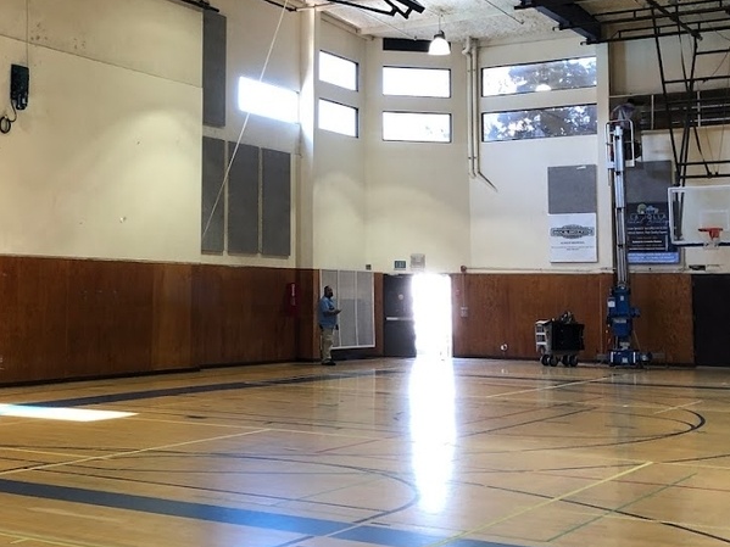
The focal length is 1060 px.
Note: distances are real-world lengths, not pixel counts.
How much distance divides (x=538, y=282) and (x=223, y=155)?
8.15 metres

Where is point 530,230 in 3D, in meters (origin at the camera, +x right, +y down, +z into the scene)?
(3.68, -0.98, 24.36)

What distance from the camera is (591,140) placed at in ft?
78.0

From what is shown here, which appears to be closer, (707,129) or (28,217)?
(28,217)

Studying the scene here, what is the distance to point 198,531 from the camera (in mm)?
5858

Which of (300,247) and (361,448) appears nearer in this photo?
(361,448)

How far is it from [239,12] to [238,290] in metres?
5.54

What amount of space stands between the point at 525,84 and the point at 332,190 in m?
5.17

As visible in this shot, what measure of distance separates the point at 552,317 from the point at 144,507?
18.5 m

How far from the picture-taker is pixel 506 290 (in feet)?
80.8

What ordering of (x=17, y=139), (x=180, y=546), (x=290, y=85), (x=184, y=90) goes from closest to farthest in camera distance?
(x=180, y=546) → (x=17, y=139) → (x=184, y=90) → (x=290, y=85)

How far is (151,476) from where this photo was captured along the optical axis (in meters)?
7.63

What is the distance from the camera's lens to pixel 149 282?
59.5ft

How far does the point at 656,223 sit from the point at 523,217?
9.25ft

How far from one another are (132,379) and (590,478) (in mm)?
10741

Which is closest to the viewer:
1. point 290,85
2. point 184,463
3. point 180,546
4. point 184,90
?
point 180,546

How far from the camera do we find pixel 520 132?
24.5 metres

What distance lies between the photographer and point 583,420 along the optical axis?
12298mm

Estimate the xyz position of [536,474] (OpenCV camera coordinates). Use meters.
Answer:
(1.26, 1.49, 8.23)

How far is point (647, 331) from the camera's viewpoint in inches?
925

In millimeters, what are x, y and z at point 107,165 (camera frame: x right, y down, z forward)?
(-4252, -1788, 17130)

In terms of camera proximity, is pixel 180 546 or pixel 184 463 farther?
pixel 184 463

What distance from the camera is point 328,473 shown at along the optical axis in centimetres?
810
